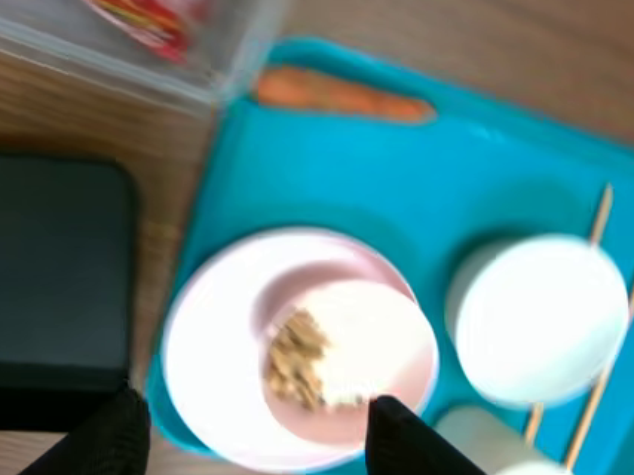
camera depth of the pink plate near (221, 383) = 13.6 inches
the red wrapper near (134, 2) camera distance = 10.4 inches
point (192, 411) depth from viewpoint = 13.3 inches
nearer the camera, point (492, 401) or point (79, 325) = point (79, 325)
estimated depth of point (547, 330) = 13.5 inches
distance camera to point (318, 377) = 13.4 inches
